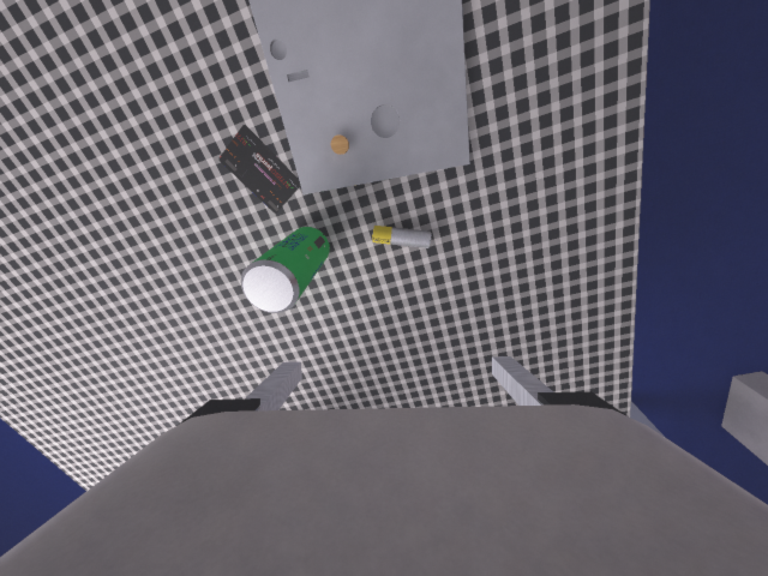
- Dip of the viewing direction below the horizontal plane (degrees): 65 deg
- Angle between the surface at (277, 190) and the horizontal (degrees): 0 deg
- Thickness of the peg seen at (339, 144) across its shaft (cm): 1.9 cm
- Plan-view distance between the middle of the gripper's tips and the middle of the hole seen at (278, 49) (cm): 23.5 cm
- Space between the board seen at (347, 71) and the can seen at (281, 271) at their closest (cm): 3.9 cm
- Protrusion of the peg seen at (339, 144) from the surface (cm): 0.7 cm
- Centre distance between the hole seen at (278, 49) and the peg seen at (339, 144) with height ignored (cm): 10.2 cm
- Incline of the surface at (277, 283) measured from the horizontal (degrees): 0 deg
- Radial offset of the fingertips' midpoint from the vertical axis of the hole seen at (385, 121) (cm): 13.9 cm
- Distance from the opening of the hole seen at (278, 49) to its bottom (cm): 0.4 cm
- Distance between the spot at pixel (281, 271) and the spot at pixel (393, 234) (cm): 14.8 cm
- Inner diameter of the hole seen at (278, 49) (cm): 1.7 cm
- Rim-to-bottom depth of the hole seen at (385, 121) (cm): 0.5 cm
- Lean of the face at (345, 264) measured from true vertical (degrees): 90 deg
